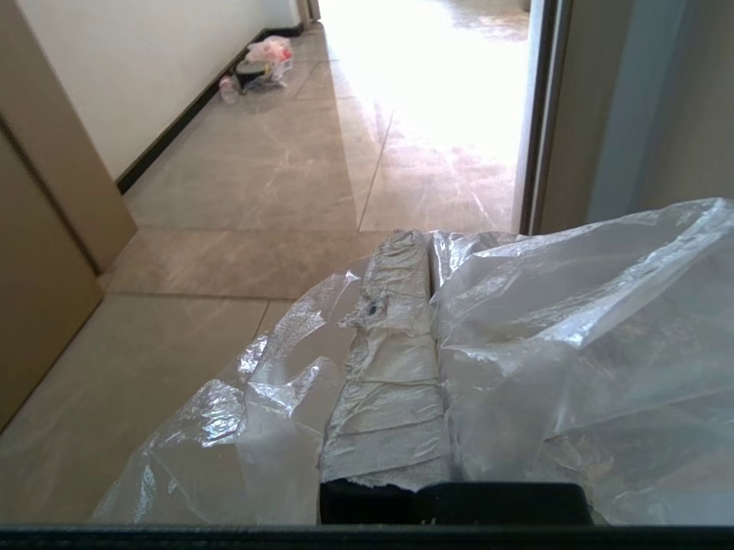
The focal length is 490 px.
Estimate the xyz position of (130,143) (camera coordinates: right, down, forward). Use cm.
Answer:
(-73.6, -40.8, 156.2)

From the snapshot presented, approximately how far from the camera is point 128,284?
1.194 m

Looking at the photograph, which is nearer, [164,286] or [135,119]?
[164,286]

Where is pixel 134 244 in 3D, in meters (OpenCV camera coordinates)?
(-0.610, -0.081, 1.317)

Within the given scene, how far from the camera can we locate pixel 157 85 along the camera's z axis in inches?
66.30

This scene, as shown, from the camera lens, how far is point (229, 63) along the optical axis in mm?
2175

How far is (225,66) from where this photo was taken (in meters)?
2.130

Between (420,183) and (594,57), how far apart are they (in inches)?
29.07

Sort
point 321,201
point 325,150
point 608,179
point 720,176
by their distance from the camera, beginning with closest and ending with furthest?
point 720,176
point 608,179
point 321,201
point 325,150

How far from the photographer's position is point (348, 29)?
2499 mm

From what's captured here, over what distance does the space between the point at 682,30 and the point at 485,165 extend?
812 millimetres

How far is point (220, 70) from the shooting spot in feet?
6.896

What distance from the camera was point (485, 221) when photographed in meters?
1.229

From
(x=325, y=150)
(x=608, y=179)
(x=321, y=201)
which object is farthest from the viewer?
(x=325, y=150)

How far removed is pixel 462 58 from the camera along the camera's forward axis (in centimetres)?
205.2

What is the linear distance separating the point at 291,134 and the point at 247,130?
6.91 inches

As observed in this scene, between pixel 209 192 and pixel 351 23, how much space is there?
5.236 ft

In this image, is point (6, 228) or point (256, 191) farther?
point (256, 191)

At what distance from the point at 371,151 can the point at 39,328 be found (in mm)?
990

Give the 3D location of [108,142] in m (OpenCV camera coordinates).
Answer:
(-0.756, -0.388, 1.467)

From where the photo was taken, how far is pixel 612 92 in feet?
2.256

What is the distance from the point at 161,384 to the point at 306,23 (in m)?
2.193

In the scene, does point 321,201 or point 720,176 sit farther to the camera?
point 321,201
